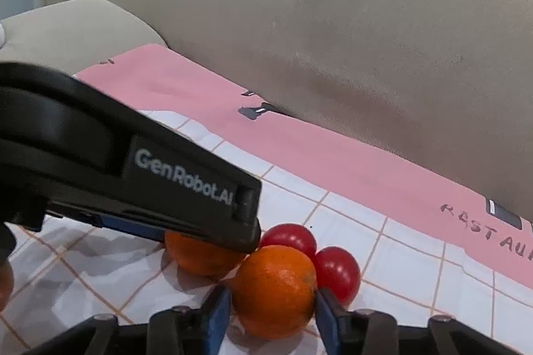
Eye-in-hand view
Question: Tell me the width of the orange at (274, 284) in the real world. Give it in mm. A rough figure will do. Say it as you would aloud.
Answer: thirty-two millimetres

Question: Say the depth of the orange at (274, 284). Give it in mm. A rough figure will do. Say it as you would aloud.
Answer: one hundred twenty-seven millimetres

